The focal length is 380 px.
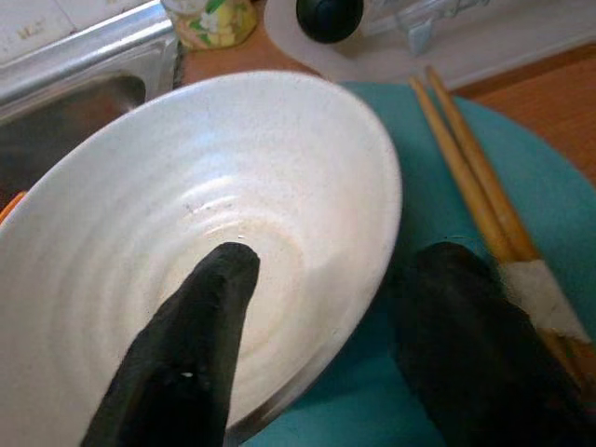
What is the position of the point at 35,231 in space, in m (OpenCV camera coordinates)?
(-0.115, 0.005, 0.163)

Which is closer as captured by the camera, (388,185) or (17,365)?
(388,185)

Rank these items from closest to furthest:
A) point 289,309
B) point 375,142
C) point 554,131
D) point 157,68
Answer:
point 375,142
point 289,309
point 554,131
point 157,68

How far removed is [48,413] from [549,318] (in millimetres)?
160

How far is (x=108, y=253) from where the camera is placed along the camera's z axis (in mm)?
179

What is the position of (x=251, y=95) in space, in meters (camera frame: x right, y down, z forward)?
(-0.021, -0.056, 0.169)

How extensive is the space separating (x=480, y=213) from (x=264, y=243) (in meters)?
0.090

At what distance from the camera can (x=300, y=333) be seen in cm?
13.3

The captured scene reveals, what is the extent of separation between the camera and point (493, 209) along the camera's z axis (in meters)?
0.132

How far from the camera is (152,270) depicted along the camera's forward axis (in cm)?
18.2

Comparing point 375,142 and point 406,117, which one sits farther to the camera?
point 406,117

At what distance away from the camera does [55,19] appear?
1.459ft

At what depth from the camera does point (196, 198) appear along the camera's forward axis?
0.624 ft

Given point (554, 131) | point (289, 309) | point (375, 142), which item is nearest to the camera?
point (375, 142)

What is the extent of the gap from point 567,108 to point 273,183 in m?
0.146

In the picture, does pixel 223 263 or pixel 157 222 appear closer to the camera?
pixel 223 263

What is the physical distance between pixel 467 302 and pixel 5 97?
0.578m

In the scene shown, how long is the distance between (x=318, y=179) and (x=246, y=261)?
7.0 cm

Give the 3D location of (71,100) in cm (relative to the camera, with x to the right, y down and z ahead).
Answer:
(-26.0, -13.7, 42.5)

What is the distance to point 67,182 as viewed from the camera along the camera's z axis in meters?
0.175

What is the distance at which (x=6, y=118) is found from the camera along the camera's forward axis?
1.427 feet

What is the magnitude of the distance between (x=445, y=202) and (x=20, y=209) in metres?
0.182

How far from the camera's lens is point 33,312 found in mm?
147
